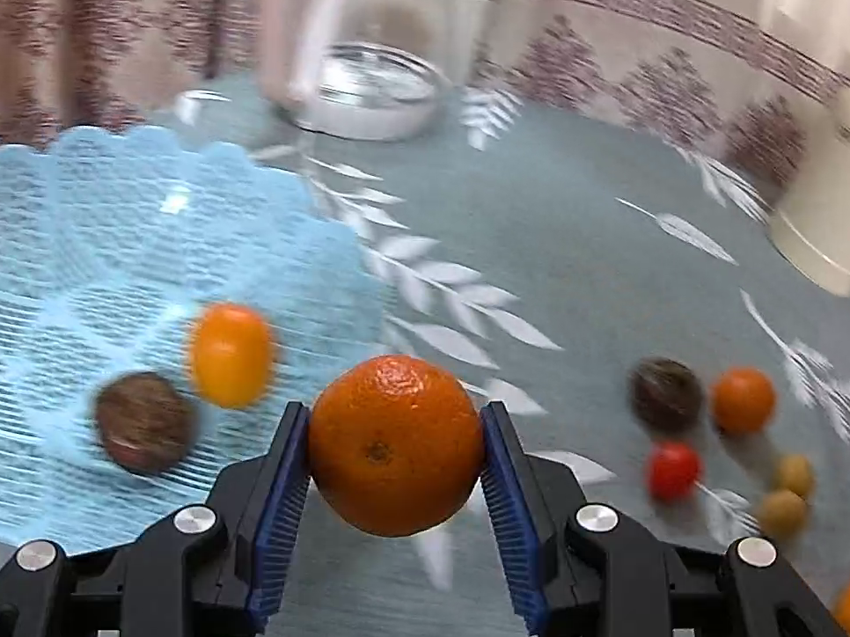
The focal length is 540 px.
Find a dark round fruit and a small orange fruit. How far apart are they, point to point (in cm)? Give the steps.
Dark round fruit: pixel (145, 423), depth ≈ 18.0 cm
Small orange fruit: pixel (230, 355), depth ≈ 19.9 cm
Gap across the image ≈ 3.7 cm
Depth gap = 19.9 − 18.0 = 1.9 cm
Straight-line distance = √(gap across the image² + depth gap²) = √(3.7² + 1.9²) = 4.2 cm
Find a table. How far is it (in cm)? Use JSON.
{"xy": [573, 252], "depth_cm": 35.8}
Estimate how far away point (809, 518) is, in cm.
21.0
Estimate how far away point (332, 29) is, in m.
0.382
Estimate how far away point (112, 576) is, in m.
0.067
